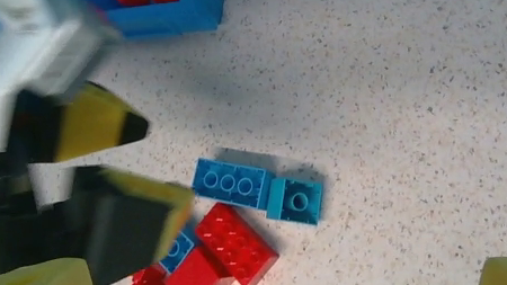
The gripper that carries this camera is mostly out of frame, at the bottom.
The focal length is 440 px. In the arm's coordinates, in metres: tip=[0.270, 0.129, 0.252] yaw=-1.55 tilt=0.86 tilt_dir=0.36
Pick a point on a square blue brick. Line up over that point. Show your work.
Square blue brick: at (294, 201)
Spot straight below the gripper: (410, 271)
Gap right in the picture ≈ -0.079 m
Gap up in the picture ≈ 0.053 m
Picture right, in the arm's axes = (cos(yaw), sin(yaw)) = (cos(-1.55), sin(-1.55)) = (0.021, -1.000)
Picture up, in the arm's axes = (-sin(yaw), cos(yaw)) = (1.000, 0.021)
Move = gap right · picture right + gap up · picture up = -0.079 · (0.021, -1.000) + 0.053 · (1.000, 0.021) = (0.051, 0.080) m
Goal = tip + move = (0.270, 0.129) + (0.051, 0.080) = (0.321, 0.209) m
Length of the move = √(0.051² + 0.080²) = 0.095 m
Already lined up (within 0.02 m)? 0.095 ≥ 0.02, so no
